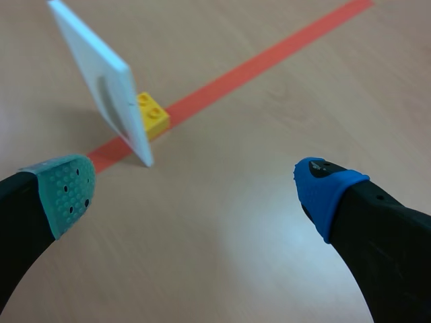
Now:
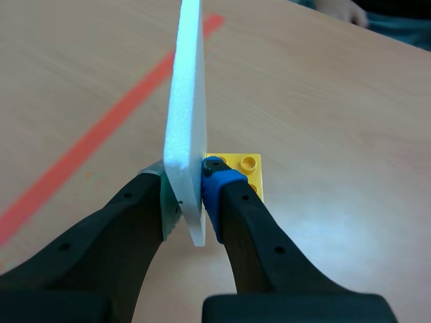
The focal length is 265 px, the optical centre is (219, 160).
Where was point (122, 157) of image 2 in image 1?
[245, 111]
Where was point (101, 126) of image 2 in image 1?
[233, 76]
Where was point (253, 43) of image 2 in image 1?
[400, 41]
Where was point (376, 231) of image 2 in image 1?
out of view
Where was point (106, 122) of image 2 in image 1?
[238, 74]
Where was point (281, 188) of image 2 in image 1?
hidden
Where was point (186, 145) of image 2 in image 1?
moved
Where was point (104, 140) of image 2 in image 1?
[233, 89]
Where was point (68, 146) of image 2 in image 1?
[201, 83]
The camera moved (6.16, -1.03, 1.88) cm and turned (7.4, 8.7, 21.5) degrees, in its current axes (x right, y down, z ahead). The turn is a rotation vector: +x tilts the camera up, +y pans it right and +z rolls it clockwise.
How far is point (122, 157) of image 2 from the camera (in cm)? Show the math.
In image 1: (245, 111)
Lens distortion: small
With the camera's turn undone = (245, 111) rotated by (-7.4, -8.7, -21.5) degrees = (192, 146)
Shift in x = 192 - 122 = 70 px
Pixels from centre = 192 - 219 = -27 px
Depth = (focal length * move right - pixels from centre * move ahead) / shift = (265 * 6.16 - (-27) * 1.88) / 70 = (1632.4 - (-50.76)) / 70 = 1683.16 / 70 = 24.0 cm
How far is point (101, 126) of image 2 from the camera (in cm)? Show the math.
In image 1: (233, 76)
Lens distortion: small
With the camera's turn undone = (233, 76) rotated by (-7.4, -8.7, -21.5) degrees = (169, 119)
Shift in x = 169 - 101 = 68 px
Pixels from centre = 169 - 219 = -50 px
Depth = (focal length * move right - pixels from centre * move ahead) / shift = (265 * 6.16 - (-50) * 1.88) / 68 = (1632.4 - (-94)) / 68 = 1726.4 / 68 = 25.4 cm
